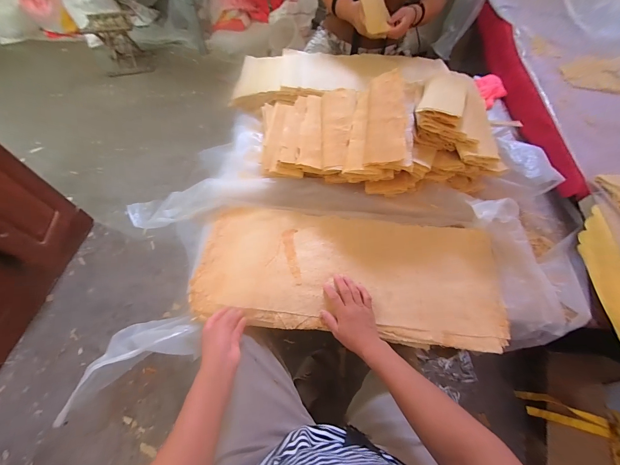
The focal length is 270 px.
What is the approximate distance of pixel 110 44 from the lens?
1.822 meters

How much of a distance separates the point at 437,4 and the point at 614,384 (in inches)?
55.38

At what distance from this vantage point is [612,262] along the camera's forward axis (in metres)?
0.566

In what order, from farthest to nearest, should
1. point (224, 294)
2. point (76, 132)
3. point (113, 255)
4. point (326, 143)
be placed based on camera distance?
point (76, 132) > point (113, 255) > point (326, 143) > point (224, 294)

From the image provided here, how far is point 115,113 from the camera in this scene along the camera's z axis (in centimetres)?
167.8

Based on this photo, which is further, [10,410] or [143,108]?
[143,108]

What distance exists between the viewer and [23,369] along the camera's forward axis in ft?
3.111

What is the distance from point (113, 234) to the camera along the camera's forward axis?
1.231m

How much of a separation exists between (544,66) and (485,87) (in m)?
0.226

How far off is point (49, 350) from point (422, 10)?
186.7 centimetres

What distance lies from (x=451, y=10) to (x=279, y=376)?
213.5 cm

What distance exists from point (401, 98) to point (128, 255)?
1.229 metres

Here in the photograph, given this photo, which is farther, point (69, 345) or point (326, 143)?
point (69, 345)

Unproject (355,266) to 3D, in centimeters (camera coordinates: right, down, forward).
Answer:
(11.0, 8.2, 64.4)

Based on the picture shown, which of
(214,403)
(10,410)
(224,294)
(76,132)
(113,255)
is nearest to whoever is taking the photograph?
(214,403)

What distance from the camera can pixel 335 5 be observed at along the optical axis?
998mm

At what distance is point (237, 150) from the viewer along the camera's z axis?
33.39 inches

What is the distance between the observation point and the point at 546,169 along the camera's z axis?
0.672 m

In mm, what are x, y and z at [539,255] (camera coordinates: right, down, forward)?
(591, 59, 687)

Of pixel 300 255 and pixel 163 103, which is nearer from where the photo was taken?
pixel 300 255

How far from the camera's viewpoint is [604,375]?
2.408 feet

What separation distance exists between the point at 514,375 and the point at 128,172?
1869 mm

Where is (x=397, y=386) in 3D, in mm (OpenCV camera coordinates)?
(145, 253, 440)
